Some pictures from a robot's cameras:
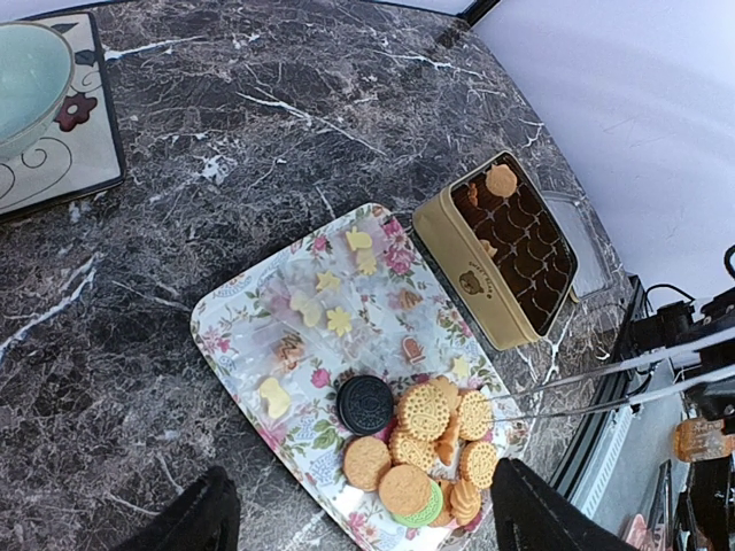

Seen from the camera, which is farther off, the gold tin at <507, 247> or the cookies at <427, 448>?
The gold tin.
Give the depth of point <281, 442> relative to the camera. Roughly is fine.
~0.25 m.
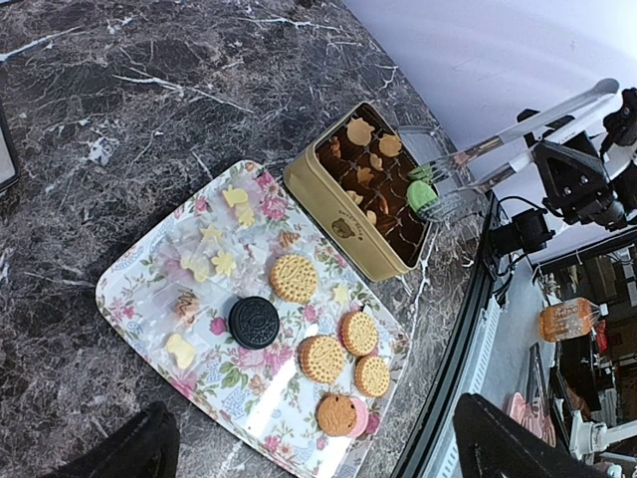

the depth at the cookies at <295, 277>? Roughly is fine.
~0.33 m.
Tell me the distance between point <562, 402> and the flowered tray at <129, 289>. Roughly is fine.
~1.12 m.
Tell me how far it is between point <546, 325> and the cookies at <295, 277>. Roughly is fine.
~0.82 m.
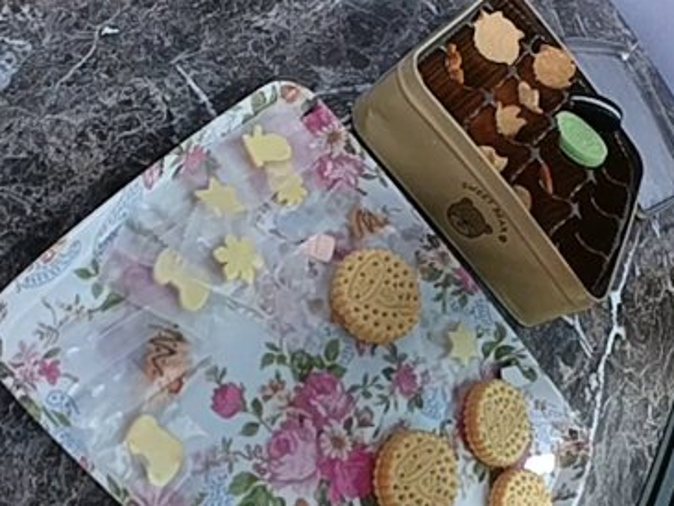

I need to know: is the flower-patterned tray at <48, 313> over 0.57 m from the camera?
No.
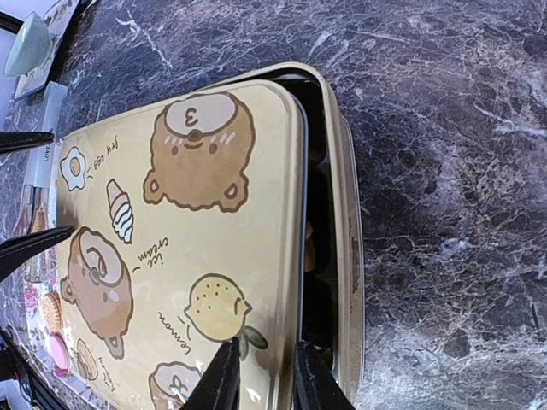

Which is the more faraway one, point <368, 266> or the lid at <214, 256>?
Point <368, 266>.
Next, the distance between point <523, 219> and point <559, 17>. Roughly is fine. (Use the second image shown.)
~0.48 m.
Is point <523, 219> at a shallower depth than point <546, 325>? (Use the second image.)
Yes.
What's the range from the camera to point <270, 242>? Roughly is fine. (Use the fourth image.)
~0.10 m.
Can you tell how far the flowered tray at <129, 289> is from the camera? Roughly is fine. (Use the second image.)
~0.24 m.
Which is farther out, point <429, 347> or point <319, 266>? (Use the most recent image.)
Point <429, 347>.
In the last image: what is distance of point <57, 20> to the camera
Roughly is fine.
~0.37 m.
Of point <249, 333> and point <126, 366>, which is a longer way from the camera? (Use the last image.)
Point <126, 366>.
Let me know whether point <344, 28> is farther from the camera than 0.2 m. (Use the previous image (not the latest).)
Yes.
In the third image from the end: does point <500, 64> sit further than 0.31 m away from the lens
Yes.
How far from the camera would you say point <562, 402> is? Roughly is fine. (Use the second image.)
~0.74 m.
